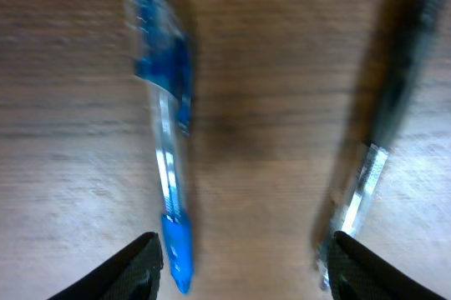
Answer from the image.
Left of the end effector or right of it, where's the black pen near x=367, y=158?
Confirmed: right.
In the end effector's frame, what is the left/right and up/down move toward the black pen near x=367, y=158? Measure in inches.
It's 1.9 in to the right and 0.9 in up in the gripper's frame.
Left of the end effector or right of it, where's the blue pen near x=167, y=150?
Confirmed: left.
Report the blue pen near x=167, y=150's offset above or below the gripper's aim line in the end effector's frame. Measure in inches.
The gripper's vertical error to the blue pen near x=167, y=150, expressed in its own frame, is 1.0 in up.
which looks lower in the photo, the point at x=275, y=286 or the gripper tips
In the photo, the point at x=275, y=286 appears lower than the gripper tips.
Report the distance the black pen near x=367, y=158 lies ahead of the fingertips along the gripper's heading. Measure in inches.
Approximately 1.0 in.
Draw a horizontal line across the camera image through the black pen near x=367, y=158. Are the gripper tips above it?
No.
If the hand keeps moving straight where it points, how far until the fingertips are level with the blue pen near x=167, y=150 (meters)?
Looks like 0.023 m.
